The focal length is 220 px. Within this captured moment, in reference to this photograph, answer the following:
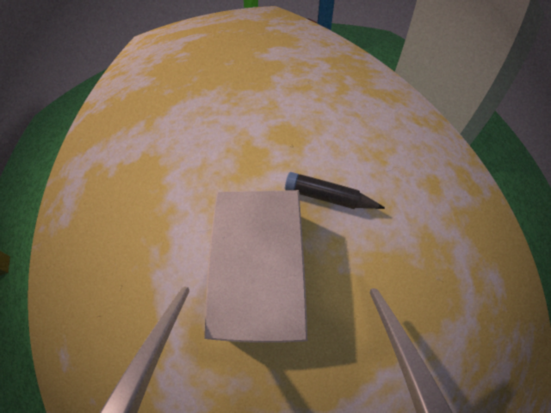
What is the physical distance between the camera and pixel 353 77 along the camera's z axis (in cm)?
29.5

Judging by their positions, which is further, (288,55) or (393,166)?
(288,55)

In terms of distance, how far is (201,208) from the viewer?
176 millimetres

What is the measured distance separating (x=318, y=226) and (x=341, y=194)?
31mm

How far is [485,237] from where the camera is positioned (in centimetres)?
15.7

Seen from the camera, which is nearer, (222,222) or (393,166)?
(222,222)

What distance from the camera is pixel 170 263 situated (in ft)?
0.500

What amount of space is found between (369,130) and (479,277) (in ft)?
0.673

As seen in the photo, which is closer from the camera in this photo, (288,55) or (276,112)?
(276,112)

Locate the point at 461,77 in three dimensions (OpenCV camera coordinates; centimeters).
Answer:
(115.1, -80.4, 81.1)

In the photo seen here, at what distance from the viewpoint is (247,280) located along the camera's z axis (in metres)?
0.114

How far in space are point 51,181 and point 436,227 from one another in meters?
0.498

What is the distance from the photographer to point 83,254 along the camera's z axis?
15.1 cm

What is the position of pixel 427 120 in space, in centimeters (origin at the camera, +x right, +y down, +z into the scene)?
(22.6, -12.9, 24.8)

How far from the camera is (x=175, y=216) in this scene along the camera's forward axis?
17.3 centimetres

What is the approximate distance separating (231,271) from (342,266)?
0.083 meters

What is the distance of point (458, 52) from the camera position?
0.734 meters
